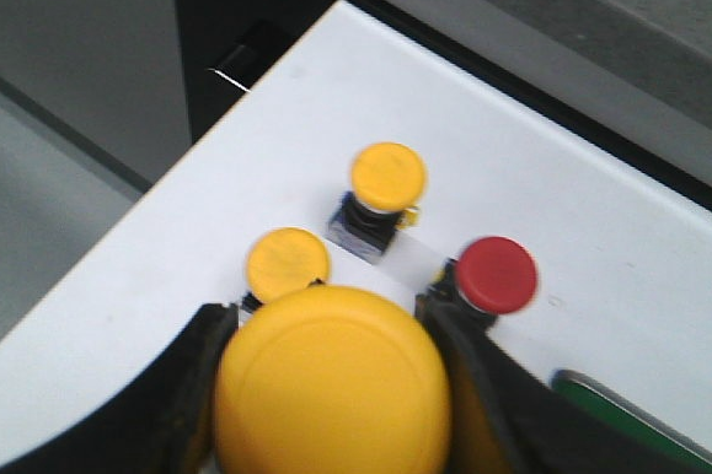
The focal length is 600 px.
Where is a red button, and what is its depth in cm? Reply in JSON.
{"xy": [496, 269], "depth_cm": 27.1}
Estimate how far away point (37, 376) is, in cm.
30.0
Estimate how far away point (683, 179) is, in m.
0.40
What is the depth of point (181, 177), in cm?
35.8
